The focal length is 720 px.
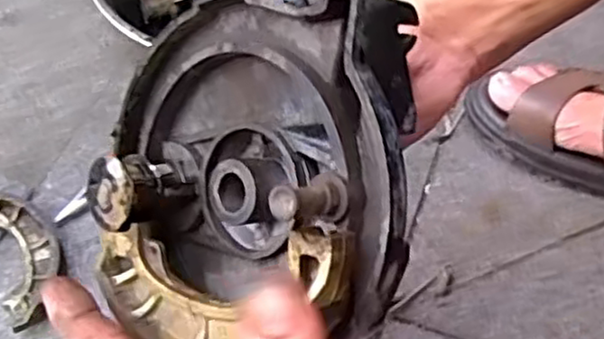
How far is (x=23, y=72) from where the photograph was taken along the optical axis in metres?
0.655

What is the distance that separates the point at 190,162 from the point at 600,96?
38.8 cm

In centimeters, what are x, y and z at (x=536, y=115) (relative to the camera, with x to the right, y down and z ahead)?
(18.8, -4.3, 59.5)

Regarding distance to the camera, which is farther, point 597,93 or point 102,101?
point 102,101

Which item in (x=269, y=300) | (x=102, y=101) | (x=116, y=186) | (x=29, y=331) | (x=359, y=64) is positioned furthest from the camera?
(x=102, y=101)

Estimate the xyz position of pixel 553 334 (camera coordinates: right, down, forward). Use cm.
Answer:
(18.5, 12.2, 54.1)

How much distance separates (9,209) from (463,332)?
35.9 centimetres

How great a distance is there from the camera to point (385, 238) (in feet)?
0.790

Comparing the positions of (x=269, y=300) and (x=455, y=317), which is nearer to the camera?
(x=269, y=300)

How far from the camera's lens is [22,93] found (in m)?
0.642

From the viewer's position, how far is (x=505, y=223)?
59.9 cm

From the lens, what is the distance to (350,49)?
9.74 inches

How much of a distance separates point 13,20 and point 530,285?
0.524m

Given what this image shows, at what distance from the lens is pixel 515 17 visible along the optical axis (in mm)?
329

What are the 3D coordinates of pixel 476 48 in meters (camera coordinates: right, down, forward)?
(0.077, -0.054, 0.329)

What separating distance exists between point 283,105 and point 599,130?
1.210 ft

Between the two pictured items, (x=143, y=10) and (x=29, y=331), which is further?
(x=143, y=10)

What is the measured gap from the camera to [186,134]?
1.050 ft

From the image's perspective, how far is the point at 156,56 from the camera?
0.315m

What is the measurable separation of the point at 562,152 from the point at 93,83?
41.2cm

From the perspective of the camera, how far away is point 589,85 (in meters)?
0.600

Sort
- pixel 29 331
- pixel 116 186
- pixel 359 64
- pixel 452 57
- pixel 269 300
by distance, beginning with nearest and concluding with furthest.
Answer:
1. pixel 269 300
2. pixel 359 64
3. pixel 116 186
4. pixel 452 57
5. pixel 29 331

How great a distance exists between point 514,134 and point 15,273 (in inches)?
16.26
